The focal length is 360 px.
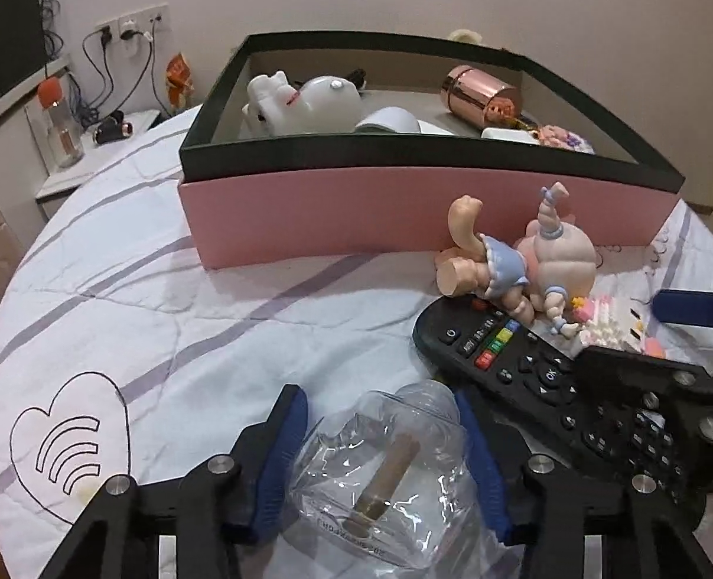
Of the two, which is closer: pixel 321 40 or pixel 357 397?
pixel 357 397

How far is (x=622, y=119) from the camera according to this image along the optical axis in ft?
3.955

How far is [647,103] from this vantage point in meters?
1.128

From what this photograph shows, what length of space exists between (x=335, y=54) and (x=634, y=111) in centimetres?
169.3

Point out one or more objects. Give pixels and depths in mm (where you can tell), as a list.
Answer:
- bedsheet (149, 325): 130 mm
- clear plastic jar (386, 479)

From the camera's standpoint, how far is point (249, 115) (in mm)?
178

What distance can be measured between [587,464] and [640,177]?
0.157 metres

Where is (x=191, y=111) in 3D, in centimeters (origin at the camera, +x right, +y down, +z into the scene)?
(-14.7, -15.7, 27.1)

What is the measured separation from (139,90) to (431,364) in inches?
47.73

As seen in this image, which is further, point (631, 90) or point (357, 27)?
point (631, 90)

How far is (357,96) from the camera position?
7.61 inches

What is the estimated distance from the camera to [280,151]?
12.3cm

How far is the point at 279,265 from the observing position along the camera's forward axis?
0.156 meters

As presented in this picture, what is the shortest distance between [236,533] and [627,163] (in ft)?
0.722

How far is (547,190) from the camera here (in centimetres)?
13.4

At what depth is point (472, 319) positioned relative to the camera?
13.4cm

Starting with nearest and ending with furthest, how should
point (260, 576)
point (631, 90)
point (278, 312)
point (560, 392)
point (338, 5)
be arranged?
1. point (260, 576)
2. point (560, 392)
3. point (278, 312)
4. point (338, 5)
5. point (631, 90)

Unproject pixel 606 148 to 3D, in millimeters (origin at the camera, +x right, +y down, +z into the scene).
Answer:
(192, -112, 218)
